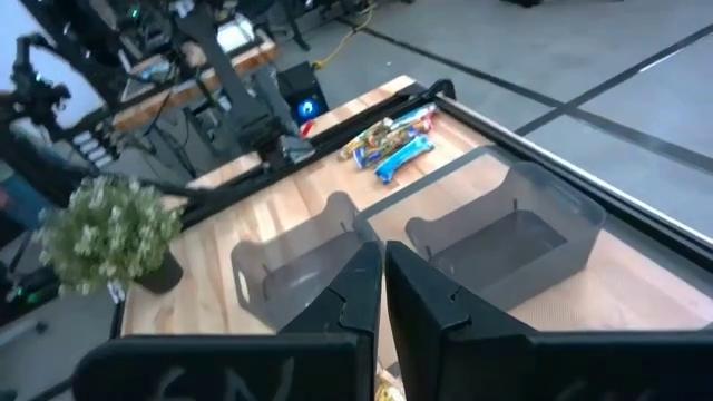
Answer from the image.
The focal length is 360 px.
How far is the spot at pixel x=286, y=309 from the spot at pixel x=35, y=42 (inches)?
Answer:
about 71.1 in
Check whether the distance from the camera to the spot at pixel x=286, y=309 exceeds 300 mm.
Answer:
yes
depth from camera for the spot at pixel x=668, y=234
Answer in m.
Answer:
about 0.419 m
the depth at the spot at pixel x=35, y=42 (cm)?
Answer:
about 152.5 cm
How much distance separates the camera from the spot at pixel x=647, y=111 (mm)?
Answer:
about 1788 mm
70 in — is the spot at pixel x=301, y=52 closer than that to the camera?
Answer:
no
